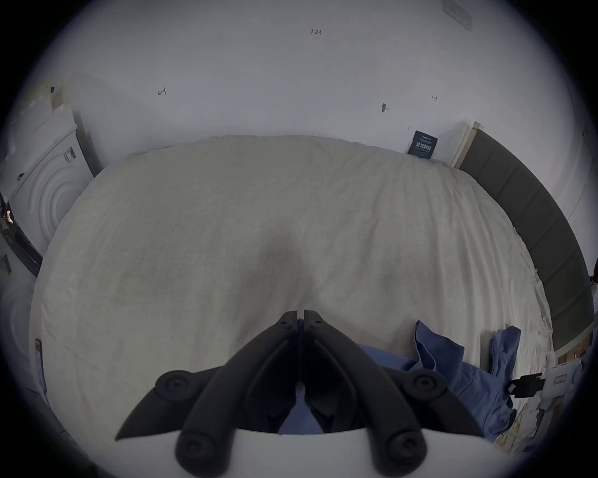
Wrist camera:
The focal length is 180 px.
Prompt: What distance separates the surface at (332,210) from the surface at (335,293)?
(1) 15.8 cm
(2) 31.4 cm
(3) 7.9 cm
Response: 1

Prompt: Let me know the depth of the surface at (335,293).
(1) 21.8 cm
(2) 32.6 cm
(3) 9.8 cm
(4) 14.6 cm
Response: 1

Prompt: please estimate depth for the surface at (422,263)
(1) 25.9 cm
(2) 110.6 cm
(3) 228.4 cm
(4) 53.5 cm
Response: 1

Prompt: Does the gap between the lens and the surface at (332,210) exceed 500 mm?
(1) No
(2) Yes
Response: 1

